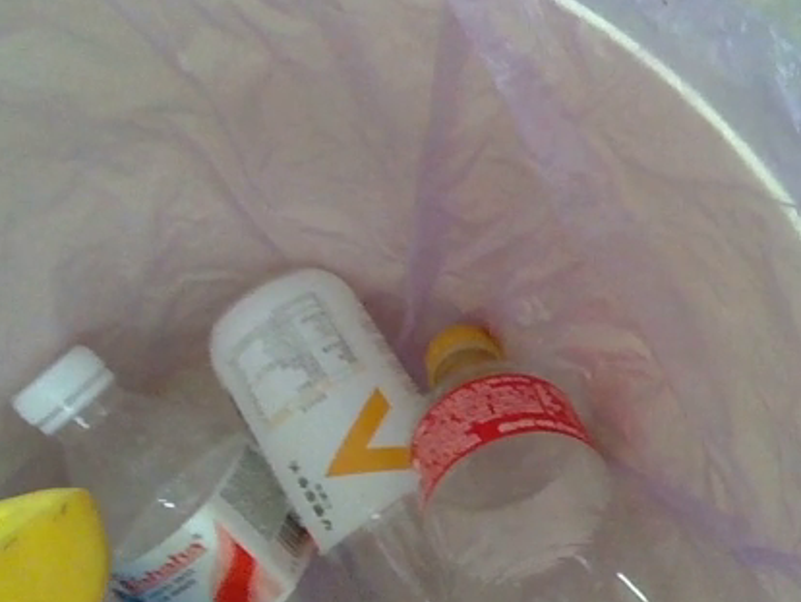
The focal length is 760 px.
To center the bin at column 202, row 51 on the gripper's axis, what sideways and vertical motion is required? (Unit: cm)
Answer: left 7.3 cm and up 3.1 cm
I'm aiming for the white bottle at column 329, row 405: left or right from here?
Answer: left
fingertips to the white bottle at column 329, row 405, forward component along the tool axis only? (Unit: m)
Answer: about 0.164 m
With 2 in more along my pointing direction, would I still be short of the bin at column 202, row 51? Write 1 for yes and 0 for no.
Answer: 1
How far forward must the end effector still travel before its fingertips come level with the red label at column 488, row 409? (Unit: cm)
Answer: about 12.4 cm
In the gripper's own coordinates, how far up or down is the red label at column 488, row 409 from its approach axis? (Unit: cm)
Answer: down 8.0 cm
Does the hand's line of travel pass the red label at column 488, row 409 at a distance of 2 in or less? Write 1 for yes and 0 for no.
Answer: 0
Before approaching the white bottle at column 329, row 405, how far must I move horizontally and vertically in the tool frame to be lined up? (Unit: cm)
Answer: left 5.7 cm and down 10.9 cm
